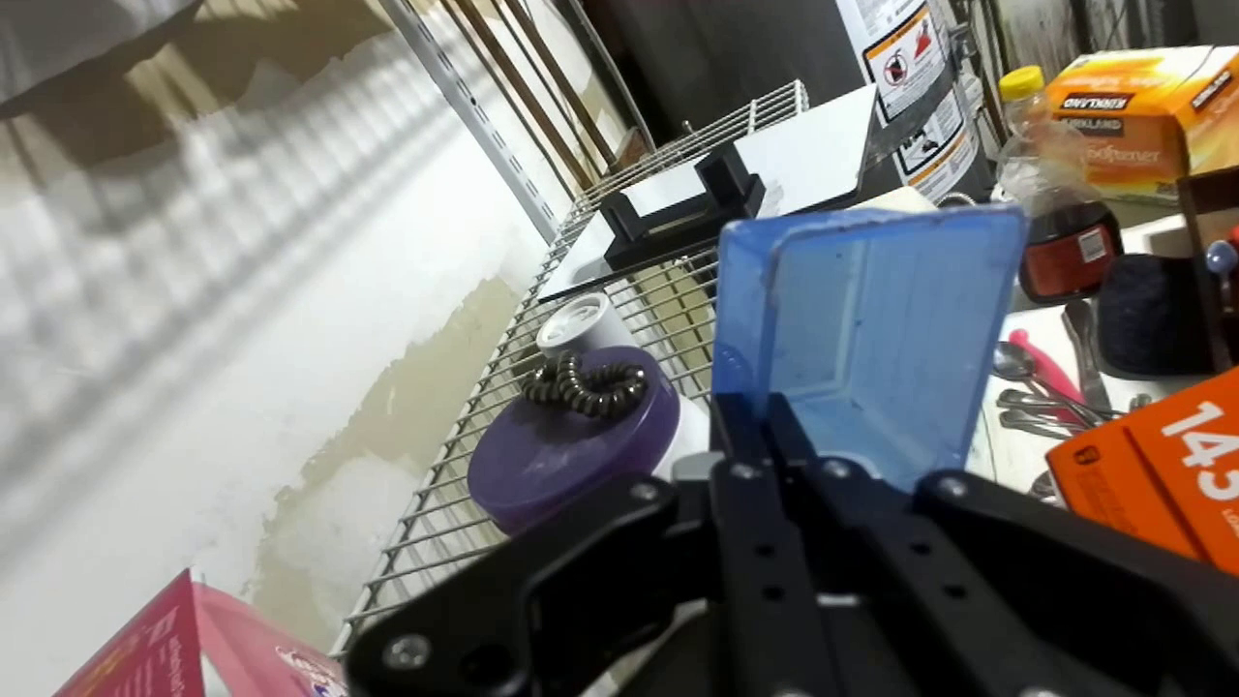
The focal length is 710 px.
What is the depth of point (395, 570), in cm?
47.9
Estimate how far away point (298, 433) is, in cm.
46.8
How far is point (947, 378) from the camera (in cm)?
16.2
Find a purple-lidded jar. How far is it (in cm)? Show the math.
Pixel: (553, 451)
Opposite edges: (477, 504), (668, 380)
Span in pixels = √((668 − 477)² + (504 − 380)²) = 228 px
True span ≈ 8.5 cm
Distance from the camera = focal length × true span / span in pixels = 710 × 8.5 / 228 = 26.5 cm
